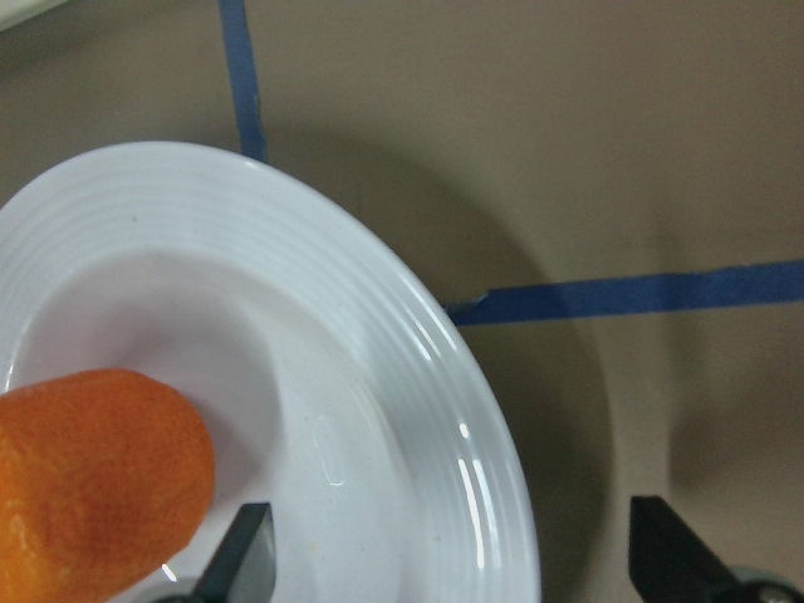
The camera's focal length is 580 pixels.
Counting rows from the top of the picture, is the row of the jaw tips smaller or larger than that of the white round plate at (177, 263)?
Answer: larger
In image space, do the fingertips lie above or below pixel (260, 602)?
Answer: above
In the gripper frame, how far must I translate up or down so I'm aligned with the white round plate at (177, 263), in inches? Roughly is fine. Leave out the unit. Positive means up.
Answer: 3
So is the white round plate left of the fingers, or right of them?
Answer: left
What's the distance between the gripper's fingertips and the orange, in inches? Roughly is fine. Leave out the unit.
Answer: 4
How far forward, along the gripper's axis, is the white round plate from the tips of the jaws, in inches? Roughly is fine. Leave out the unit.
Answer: 1
